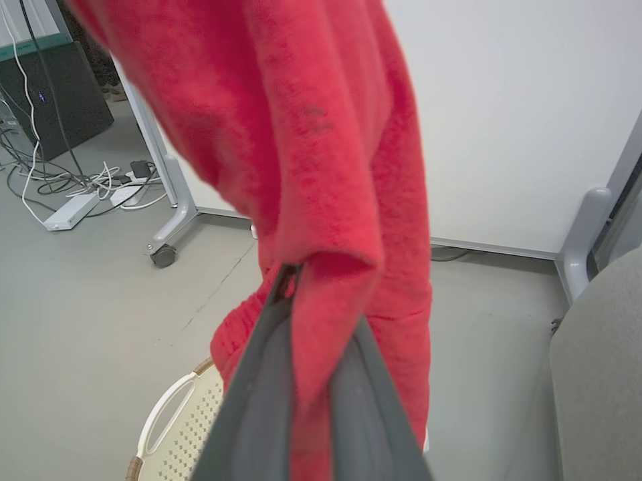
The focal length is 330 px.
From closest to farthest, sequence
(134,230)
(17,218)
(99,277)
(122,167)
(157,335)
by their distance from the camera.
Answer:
(157,335)
(99,277)
(134,230)
(17,218)
(122,167)

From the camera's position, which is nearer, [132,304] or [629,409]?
[629,409]

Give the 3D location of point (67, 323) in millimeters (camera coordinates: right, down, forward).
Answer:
(-597, 195, 738)

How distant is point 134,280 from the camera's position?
0.832m

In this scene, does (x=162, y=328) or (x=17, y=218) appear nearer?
(x=162, y=328)

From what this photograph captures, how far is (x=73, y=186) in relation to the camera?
129.8 cm

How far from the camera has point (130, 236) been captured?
0.987 m

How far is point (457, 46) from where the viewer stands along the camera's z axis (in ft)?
1.651

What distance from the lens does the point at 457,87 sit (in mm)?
540

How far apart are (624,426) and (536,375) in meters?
0.320

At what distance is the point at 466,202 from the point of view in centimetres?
66.8

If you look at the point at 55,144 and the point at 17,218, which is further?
the point at 55,144

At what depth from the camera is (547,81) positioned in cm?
49.5

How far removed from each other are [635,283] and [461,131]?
14.10 inches

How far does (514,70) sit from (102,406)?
909 mm

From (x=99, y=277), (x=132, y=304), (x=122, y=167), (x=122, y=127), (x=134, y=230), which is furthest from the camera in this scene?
(x=122, y=127)

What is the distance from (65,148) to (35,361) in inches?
55.48

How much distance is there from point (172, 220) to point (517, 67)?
843 millimetres

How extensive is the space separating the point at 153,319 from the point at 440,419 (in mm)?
619

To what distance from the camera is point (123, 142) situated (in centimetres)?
169.8

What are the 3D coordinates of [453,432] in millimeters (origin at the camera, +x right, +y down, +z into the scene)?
(207, 301, 506)

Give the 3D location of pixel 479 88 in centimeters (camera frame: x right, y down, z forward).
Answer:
(26.0, -25.0, 53.1)

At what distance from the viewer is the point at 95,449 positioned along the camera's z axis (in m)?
0.520
